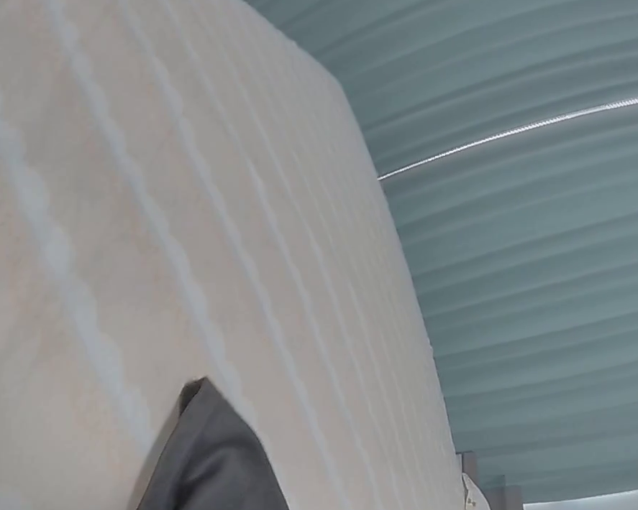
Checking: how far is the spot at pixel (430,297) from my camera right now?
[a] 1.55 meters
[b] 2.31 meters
a
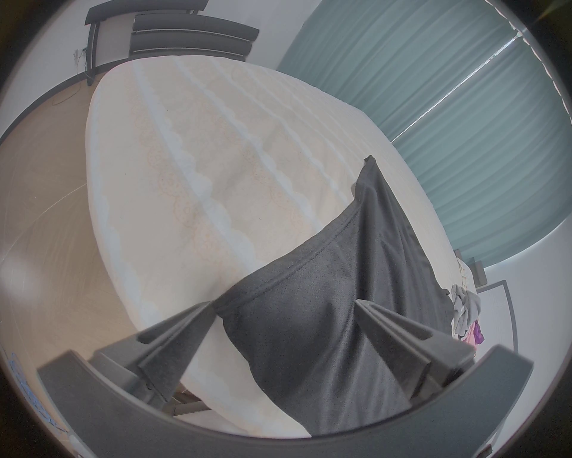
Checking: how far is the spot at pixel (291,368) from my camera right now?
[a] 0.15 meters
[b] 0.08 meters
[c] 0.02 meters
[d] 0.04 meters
b
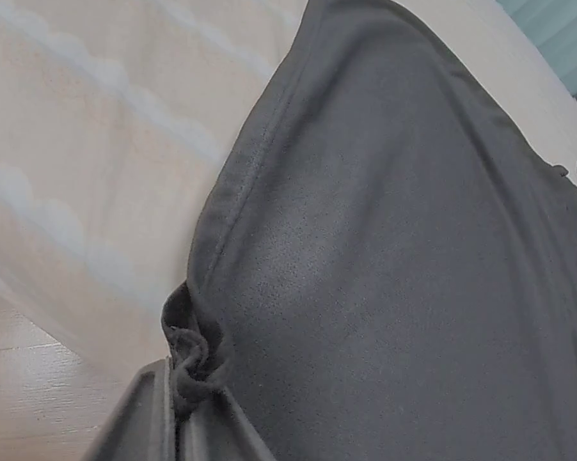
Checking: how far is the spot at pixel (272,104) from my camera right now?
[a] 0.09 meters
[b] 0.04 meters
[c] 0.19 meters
c
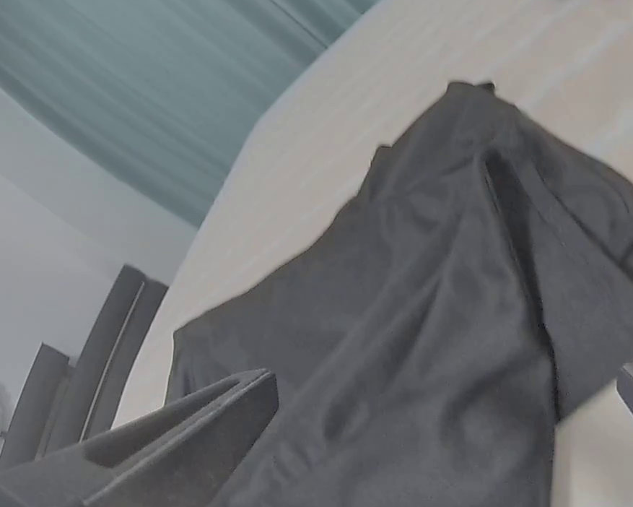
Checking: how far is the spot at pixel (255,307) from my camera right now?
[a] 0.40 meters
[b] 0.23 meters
a
